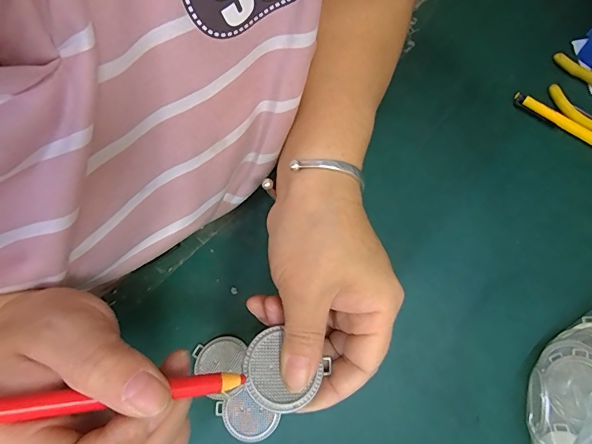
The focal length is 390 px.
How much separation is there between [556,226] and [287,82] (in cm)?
24.4

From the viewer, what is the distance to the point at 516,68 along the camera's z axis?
322 mm

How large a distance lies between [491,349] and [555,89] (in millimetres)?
222

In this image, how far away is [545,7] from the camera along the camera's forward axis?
339 mm

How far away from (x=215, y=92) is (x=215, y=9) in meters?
0.037

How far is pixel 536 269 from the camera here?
11.18 inches

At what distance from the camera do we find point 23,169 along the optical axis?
6.55 inches

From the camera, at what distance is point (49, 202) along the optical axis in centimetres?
17.7

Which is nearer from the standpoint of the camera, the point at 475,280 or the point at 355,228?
the point at 355,228

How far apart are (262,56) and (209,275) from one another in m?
0.169

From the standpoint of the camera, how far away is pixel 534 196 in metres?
0.294

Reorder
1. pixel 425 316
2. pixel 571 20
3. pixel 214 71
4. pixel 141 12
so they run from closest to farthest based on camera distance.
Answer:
pixel 141 12 → pixel 214 71 → pixel 425 316 → pixel 571 20

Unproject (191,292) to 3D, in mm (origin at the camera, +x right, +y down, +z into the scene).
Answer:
(-76, 53, 295)

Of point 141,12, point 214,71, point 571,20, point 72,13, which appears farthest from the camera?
point 571,20

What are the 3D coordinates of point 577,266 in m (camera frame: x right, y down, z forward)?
(0.221, 0.035, 0.281)

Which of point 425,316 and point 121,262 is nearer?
point 121,262

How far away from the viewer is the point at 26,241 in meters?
0.190

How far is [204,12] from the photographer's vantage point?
0.523 feet

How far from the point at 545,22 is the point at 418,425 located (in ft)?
1.202

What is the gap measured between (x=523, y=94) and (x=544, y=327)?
19.2cm

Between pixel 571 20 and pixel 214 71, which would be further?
pixel 571 20

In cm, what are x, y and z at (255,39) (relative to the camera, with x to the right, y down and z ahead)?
(-1.8, -8.5, 18.2)

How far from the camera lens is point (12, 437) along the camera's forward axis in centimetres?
14.5
